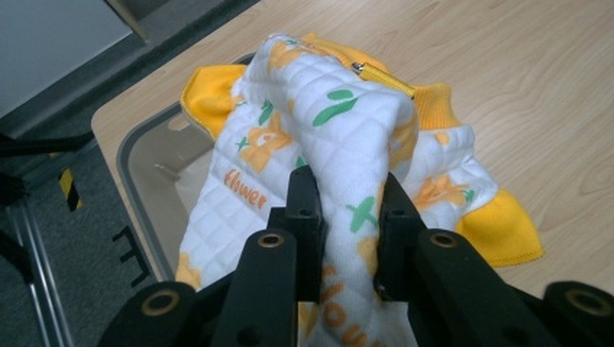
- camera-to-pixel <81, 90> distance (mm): 1269
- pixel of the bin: <144, 174>
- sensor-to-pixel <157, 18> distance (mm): 1335
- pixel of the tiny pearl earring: not in the image
